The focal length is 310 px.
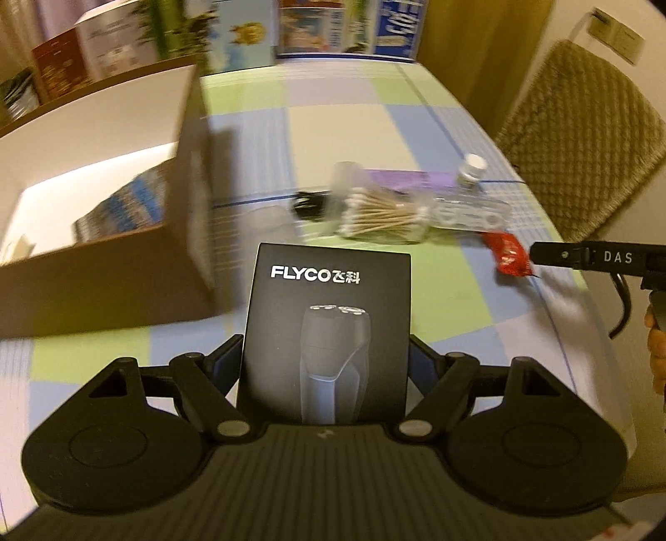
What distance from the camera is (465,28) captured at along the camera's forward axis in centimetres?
53.7

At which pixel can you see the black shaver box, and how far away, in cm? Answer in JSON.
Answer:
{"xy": [329, 328], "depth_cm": 12.7}

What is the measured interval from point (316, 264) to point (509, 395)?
9.8 cm

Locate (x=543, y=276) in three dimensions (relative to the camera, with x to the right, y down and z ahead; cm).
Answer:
(23.6, 1.4, 27.4)

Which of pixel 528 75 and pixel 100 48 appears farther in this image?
pixel 528 75

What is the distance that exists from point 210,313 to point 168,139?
0.805ft

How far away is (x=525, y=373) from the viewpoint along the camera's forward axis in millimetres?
76

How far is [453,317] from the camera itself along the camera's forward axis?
0.246 m

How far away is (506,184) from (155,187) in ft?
1.357

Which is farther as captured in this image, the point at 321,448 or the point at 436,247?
the point at 436,247

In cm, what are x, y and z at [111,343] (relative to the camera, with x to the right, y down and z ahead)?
(-17.9, 6.8, 20.9)

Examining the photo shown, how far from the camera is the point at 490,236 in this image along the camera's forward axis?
0.907 ft

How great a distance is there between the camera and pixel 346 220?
27.1 centimetres

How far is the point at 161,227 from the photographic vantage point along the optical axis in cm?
13.6

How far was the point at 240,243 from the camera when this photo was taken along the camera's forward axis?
0.896 feet

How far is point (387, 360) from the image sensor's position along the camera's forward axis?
0.122 m

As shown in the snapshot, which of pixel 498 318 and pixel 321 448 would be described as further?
pixel 498 318

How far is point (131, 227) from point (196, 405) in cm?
23.9
